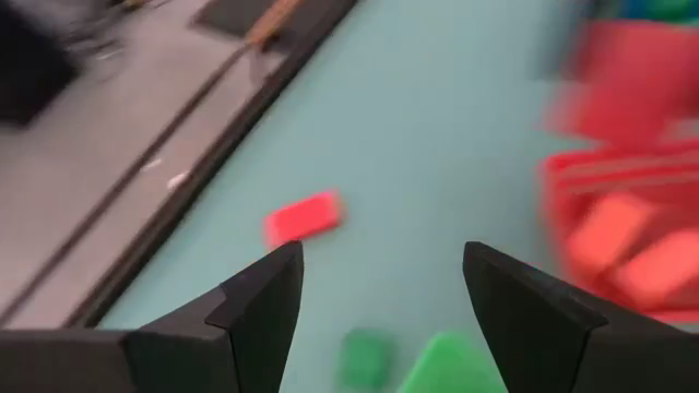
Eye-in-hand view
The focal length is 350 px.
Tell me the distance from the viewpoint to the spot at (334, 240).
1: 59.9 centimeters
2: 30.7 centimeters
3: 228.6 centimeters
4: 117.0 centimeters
2
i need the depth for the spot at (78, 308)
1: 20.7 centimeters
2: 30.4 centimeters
2
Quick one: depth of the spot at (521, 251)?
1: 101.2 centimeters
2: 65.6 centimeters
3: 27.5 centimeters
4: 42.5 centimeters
3
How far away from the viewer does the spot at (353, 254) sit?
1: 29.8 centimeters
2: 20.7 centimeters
1
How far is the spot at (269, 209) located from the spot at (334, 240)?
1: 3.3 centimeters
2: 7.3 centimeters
2
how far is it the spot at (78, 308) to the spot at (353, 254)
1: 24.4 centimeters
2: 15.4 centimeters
1
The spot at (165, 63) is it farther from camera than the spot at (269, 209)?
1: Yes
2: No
1
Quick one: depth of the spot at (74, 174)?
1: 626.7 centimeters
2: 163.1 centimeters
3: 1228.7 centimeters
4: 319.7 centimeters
2
